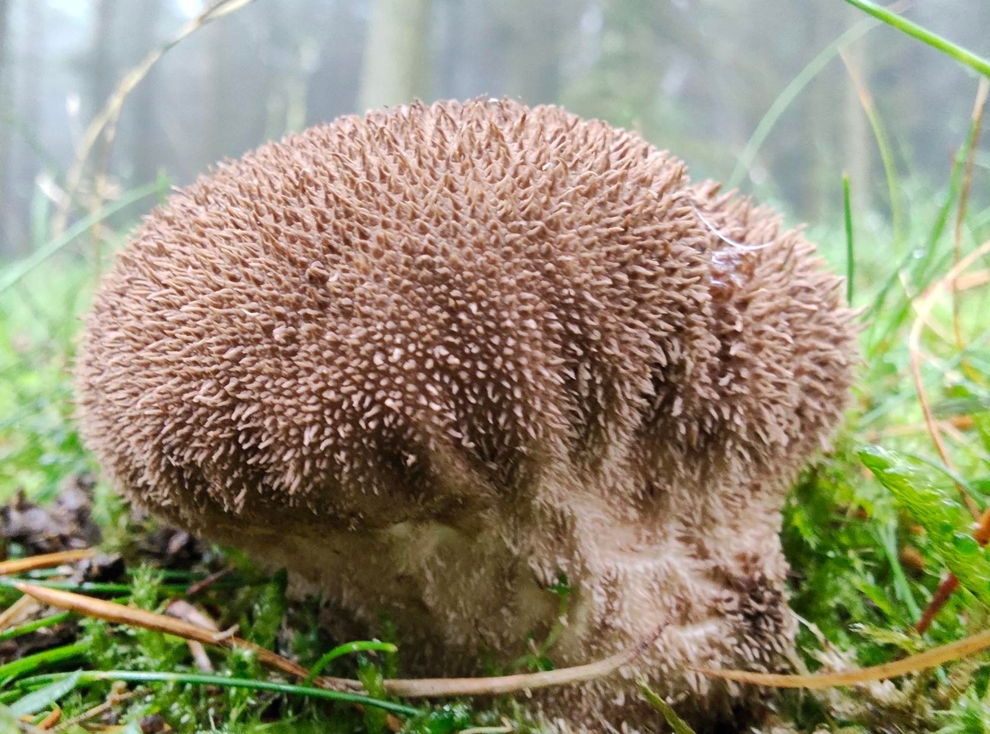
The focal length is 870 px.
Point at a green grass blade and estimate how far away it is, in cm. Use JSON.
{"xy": [224, 683], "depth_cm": 5.7}
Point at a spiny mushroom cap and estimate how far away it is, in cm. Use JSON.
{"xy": [451, 319], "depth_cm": 5.1}
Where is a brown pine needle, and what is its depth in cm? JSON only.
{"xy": [325, 682], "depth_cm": 6.2}
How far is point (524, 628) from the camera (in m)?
0.061
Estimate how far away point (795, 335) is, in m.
0.060
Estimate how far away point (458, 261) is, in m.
0.051
